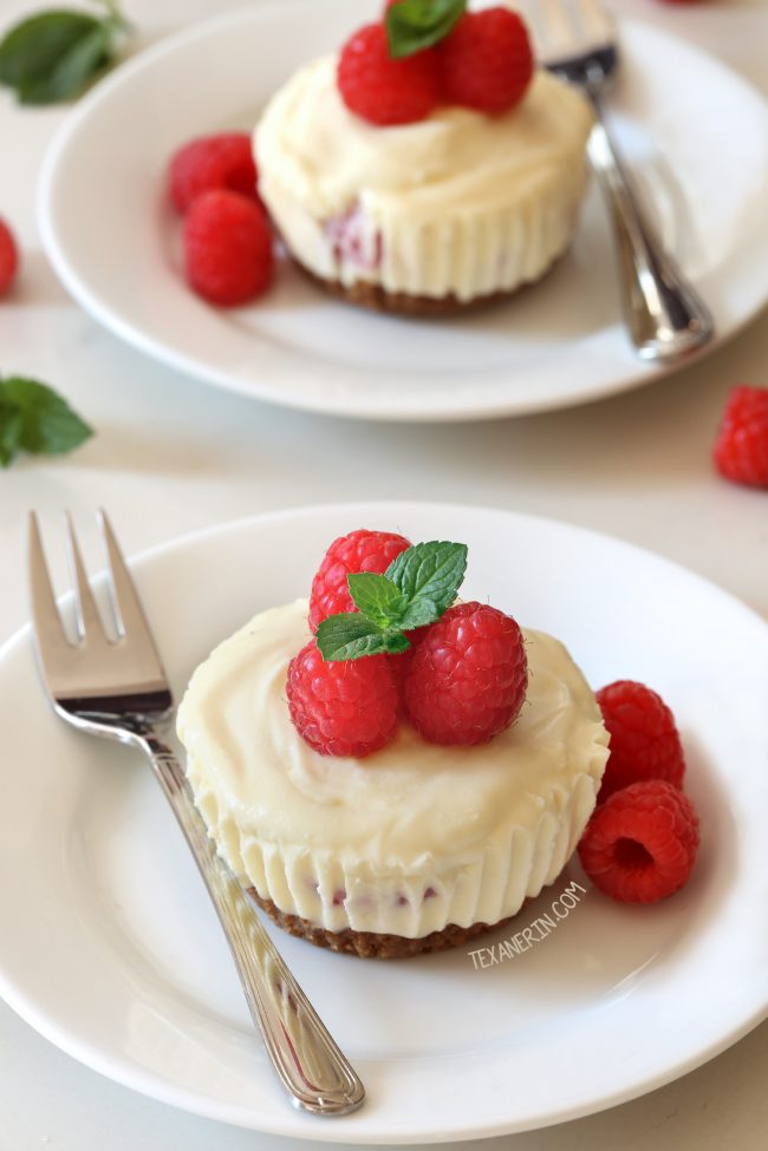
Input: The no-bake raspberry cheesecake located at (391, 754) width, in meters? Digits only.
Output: 0.066
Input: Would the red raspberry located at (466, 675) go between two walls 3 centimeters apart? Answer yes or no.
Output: Yes.
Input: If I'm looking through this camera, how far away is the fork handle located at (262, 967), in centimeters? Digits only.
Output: 35.6
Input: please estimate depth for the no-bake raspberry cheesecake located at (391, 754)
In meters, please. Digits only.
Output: 0.362
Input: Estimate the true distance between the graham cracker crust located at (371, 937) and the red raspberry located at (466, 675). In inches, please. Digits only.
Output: 1.9
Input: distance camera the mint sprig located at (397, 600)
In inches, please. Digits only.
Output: 14.1
